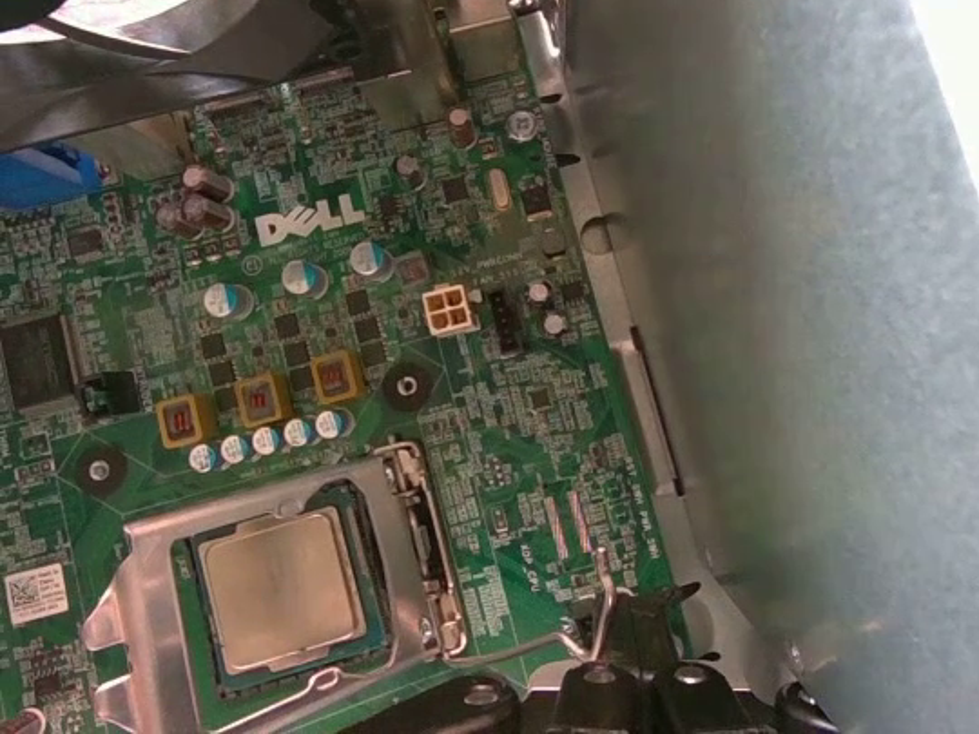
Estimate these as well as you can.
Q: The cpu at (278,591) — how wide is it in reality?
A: 33 mm
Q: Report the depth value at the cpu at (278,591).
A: 162 mm
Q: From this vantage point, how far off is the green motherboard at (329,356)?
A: 167 mm
